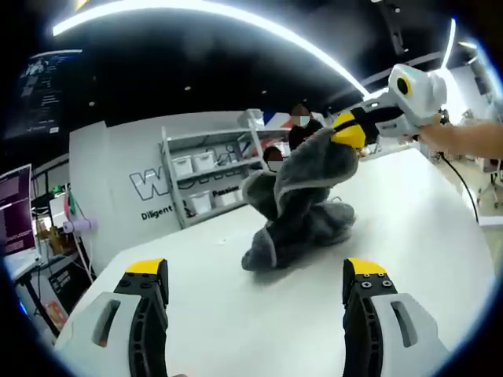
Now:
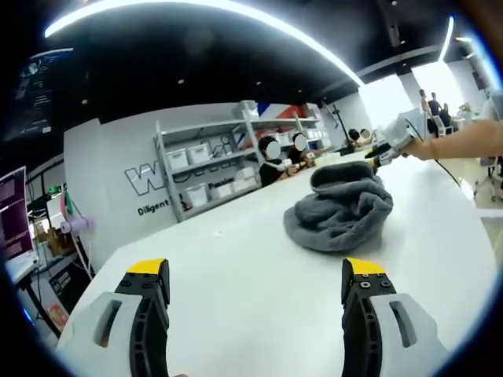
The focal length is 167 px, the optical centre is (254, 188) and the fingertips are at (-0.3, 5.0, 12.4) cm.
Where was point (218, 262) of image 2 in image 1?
[221, 269]
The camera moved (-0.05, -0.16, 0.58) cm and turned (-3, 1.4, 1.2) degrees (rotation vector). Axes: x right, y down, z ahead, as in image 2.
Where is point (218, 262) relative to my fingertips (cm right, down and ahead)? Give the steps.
Match in image 1: (221, 269)
Lens distortion: small
With the camera's turn undone = (221, 269) rotated by (3, -1.4, -1.2) degrees = (219, 260)
Shift in y = 260 - 262 = -2 px, too small to triangulate
Depth by eye: about 28.8 cm
Right of the camera: about -6.9 cm
Down from the camera: about 14.1 cm
From the fingertips = (right, down, depth) - fingertips = (-6.9, 14.1, 28.8) - (-0.3, 5.0, 12.4) = (-6.6, 9.1, 16.4) cm
Would the fingertips close on that exact spot? no
